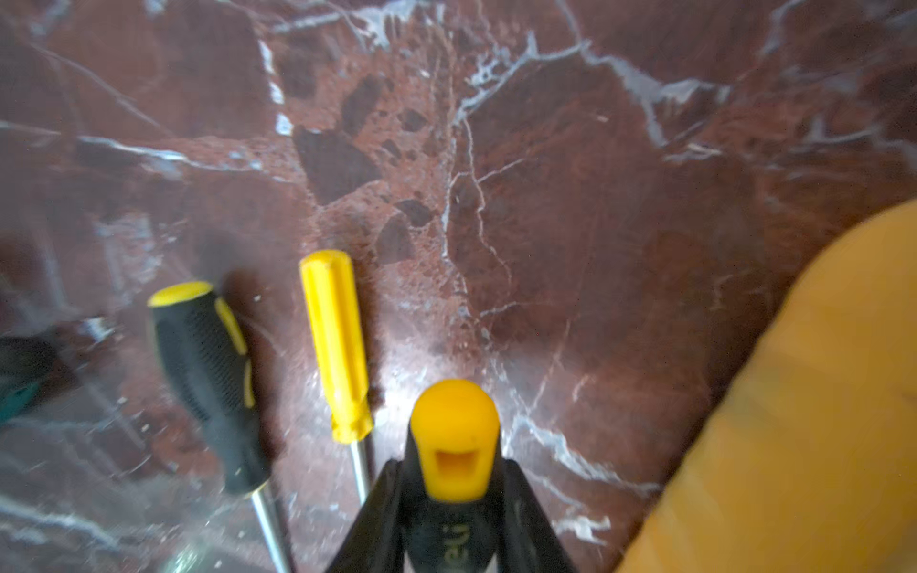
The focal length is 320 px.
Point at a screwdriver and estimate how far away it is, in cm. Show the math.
Position in the image: (326, 269)
Endpoints: (321, 381), (366, 373)
Span in the image = sqrt((366 - 321)^2 + (381 - 373)^2) = 46 px
True span: about 1.6 cm
Depth = focal length * true span / span in the image = 320 * 1.6 / 46 = 11.1 cm
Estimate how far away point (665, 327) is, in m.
0.12
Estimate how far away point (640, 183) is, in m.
0.10
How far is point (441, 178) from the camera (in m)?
0.11
